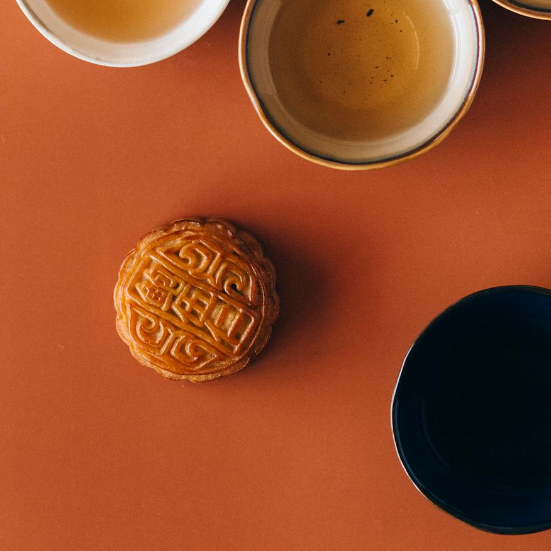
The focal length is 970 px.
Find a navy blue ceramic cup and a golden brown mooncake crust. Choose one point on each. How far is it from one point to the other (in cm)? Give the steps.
Navy blue ceramic cup: pixel (515, 409), depth ≈ 29.6 cm
Golden brown mooncake crust: pixel (196, 300), depth ≈ 30.2 cm
Offset across the image ≈ 10.3 cm
Depth offset = 30.2 − 29.6 = 0.6 cm
Straight-line distance = √(offset across the image² + depth offset²) = √(10.3² + 0.6²) = 10.3 cm
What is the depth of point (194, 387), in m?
0.317
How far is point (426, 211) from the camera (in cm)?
31.2
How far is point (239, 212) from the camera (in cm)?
31.7
